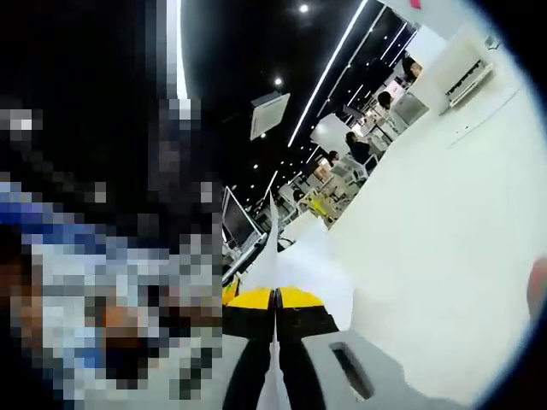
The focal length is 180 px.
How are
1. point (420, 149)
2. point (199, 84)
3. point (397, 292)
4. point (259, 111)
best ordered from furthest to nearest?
point (259, 111), point (199, 84), point (420, 149), point (397, 292)

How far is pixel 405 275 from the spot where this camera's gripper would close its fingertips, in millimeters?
137

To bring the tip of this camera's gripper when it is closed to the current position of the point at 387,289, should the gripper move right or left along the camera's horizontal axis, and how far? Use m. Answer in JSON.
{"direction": "right", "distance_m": 0.117}

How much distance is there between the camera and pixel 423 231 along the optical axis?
171 millimetres

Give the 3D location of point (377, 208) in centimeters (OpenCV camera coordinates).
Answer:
(24.4, 0.3, 37.6)

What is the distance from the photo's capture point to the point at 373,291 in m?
0.177

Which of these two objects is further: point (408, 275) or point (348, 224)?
point (348, 224)

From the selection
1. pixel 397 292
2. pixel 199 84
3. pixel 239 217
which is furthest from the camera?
pixel 199 84

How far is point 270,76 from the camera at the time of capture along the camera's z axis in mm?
2680

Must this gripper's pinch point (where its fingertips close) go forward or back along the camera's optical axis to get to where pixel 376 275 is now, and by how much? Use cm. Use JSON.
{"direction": "forward", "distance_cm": 7.0}

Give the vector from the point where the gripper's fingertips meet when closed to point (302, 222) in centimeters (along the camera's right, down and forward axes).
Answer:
(32.5, 12.1, 195.3)

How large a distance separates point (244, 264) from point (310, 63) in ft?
13.598

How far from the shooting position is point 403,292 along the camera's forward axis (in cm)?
13.2

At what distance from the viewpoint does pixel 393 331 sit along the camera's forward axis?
0.102 meters

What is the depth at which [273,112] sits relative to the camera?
10.704 ft

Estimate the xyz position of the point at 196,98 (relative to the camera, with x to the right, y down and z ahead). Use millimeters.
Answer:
(-1140, -1590, 2095)

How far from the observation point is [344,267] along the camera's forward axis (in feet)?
0.968

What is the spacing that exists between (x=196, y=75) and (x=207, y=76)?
0.188 metres

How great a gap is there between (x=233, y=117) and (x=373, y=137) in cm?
272.9

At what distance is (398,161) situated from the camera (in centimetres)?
49.3

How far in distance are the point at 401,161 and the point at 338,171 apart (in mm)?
3377

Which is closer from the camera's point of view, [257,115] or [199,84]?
[199,84]

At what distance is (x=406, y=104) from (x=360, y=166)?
1.442 m

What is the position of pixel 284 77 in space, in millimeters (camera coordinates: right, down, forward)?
(200, -2617, 2920)

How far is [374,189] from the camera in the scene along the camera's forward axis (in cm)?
50.9

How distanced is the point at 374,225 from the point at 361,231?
0.128 ft

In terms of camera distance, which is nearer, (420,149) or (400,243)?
(400,243)
